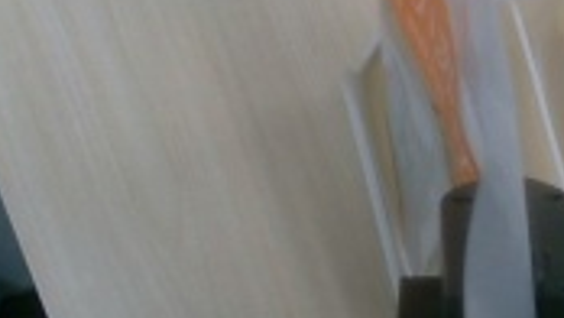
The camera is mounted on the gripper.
Guess how far the spot at (536, 17) is from the lens. Report lengths in inches. 10.8 in
Compute the depth of the spot at (338, 167) in camera coordinates. Report lengths in inches. 11.9 in
Camera distance of the spot at (277, 53)? Report lengths in inches. 12.2 in
Find the distance between the spot at (235, 27) and the camera. Report lengths in inches. 12.4 in
